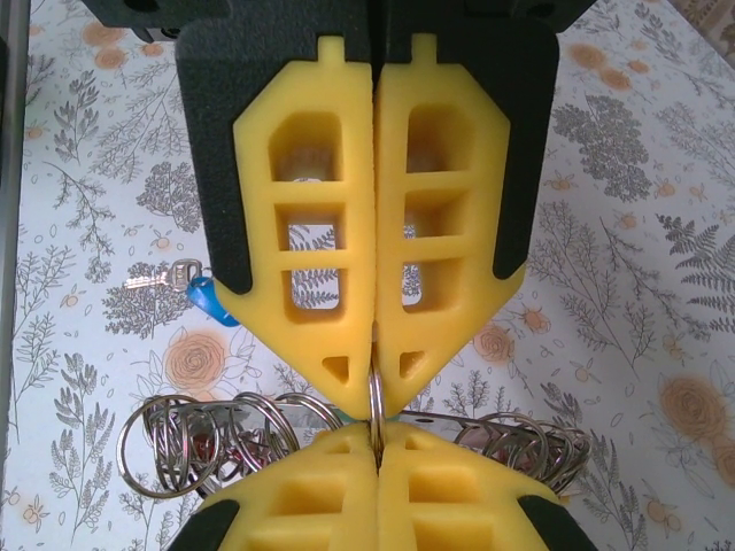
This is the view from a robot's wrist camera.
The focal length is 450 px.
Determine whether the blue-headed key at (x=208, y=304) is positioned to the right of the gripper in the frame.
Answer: Nope
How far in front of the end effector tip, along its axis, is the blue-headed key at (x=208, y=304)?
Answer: About 20.4 cm
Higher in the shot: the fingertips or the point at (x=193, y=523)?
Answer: The fingertips
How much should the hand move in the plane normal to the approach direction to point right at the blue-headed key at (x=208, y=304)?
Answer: Left: 11.2 cm, down: 7.8 cm
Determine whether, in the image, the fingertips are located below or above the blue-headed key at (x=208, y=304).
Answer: Below
